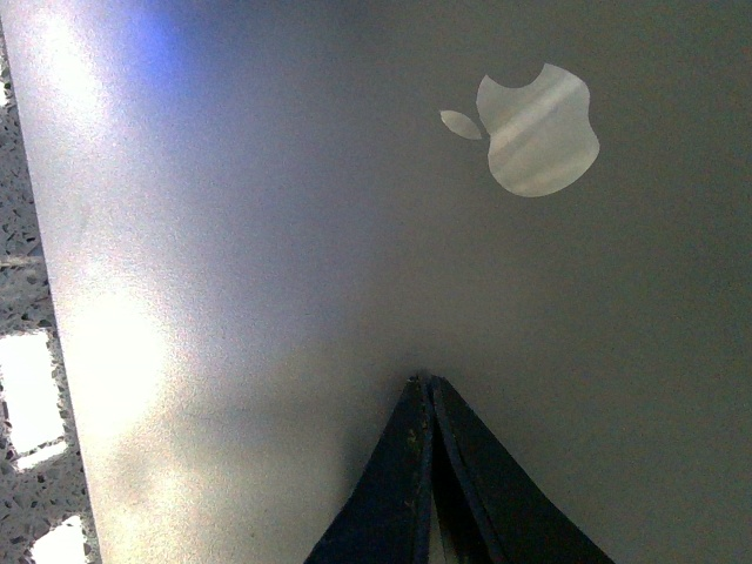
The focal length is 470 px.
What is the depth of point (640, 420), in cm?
10.6
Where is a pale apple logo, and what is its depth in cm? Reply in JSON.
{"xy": [544, 146], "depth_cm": 10.8}
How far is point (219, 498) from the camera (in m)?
0.10
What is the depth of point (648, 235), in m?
0.11
